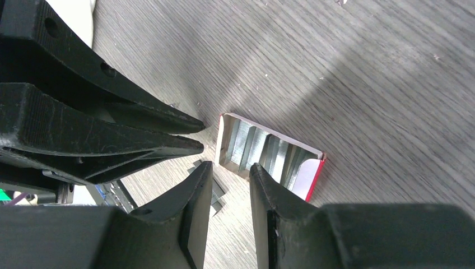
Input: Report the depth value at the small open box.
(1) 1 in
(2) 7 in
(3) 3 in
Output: 2
